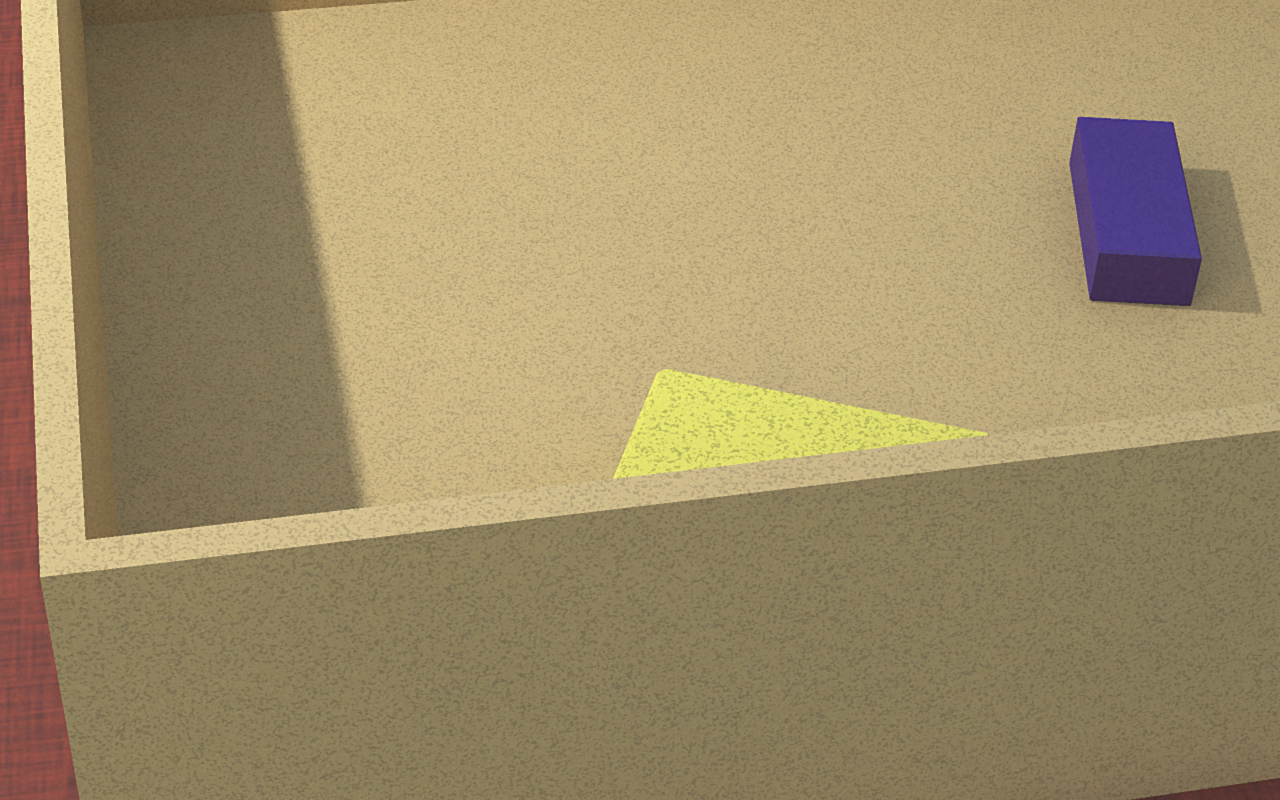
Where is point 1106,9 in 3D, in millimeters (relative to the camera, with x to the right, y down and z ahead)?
(168, -141, 877)

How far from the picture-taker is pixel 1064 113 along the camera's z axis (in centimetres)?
82.5

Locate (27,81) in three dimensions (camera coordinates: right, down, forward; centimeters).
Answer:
(-15.4, -8.0, 60.9)

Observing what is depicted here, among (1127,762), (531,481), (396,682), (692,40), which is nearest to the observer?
(396,682)

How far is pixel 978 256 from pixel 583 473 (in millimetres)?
161

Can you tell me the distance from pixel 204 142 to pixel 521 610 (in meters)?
0.33

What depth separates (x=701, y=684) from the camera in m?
0.54

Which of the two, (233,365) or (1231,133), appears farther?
(1231,133)

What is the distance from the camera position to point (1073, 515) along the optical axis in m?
0.53

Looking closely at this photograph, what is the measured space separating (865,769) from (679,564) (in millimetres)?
90

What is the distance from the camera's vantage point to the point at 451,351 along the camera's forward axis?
0.72 m

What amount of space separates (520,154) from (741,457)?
0.648ft

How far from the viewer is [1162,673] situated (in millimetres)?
571

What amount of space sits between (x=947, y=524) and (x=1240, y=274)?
0.901 ft

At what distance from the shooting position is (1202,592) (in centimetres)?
55.5

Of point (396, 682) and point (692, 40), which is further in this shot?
point (692, 40)

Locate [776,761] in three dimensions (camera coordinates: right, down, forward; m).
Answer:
(0.032, 0.084, 0.563)

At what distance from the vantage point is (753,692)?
21.46 inches

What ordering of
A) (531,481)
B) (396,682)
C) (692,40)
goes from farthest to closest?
(692,40) → (531,481) → (396,682)

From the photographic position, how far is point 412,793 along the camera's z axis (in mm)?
544

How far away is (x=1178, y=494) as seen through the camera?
53.2 cm

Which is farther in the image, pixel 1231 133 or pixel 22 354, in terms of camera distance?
pixel 1231 133

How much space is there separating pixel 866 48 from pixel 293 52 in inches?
7.84
